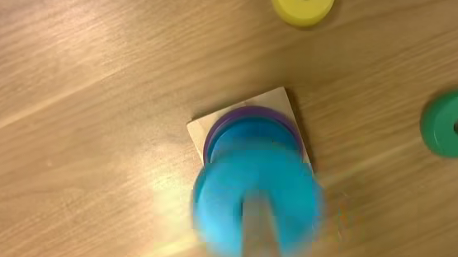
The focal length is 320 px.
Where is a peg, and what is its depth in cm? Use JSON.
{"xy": [262, 246], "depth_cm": 10.8}
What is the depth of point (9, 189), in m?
0.285
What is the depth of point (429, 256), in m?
0.322
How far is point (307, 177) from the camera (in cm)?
15.6
